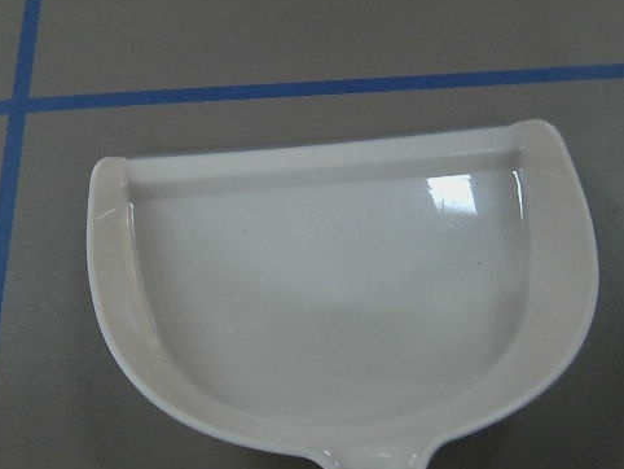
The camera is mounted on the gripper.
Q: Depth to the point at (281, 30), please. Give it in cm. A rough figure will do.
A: 37 cm.
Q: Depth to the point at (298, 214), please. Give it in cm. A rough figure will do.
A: 31 cm.
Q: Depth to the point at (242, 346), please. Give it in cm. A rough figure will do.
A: 28 cm.
